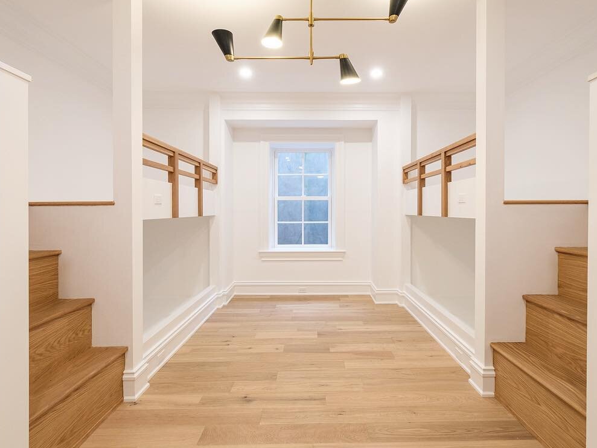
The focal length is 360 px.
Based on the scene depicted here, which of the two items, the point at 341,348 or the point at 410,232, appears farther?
the point at 410,232

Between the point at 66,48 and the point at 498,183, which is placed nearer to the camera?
the point at 498,183

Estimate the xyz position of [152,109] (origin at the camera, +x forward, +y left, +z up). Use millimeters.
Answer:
(4311, 1751, 1384)

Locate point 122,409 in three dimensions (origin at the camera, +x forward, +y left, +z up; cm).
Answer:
(210, 97, -102)

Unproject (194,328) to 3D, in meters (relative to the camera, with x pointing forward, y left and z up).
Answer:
(3.42, 0.95, -0.95)

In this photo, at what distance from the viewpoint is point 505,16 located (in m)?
2.40

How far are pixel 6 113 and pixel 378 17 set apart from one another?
2.32m

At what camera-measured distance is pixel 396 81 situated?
3.81m

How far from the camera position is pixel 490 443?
173 centimetres

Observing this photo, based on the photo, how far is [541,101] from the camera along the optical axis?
3366 mm

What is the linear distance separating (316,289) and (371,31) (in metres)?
3.15

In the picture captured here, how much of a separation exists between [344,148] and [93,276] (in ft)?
11.2

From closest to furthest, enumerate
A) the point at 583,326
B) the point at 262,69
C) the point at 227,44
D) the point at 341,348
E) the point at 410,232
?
the point at 583,326 → the point at 227,44 → the point at 341,348 → the point at 262,69 → the point at 410,232

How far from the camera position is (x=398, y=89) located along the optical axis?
4.08 metres

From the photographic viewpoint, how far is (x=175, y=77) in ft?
12.3

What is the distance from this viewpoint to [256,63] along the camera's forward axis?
335cm

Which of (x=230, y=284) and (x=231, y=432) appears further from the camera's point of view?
(x=230, y=284)

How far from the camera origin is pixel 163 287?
14.2ft

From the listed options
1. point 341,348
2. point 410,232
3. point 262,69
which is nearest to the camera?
point 341,348

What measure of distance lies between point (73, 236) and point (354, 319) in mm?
2605

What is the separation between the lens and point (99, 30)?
2.73 m

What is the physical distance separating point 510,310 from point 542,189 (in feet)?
6.16

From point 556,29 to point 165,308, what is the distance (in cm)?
396
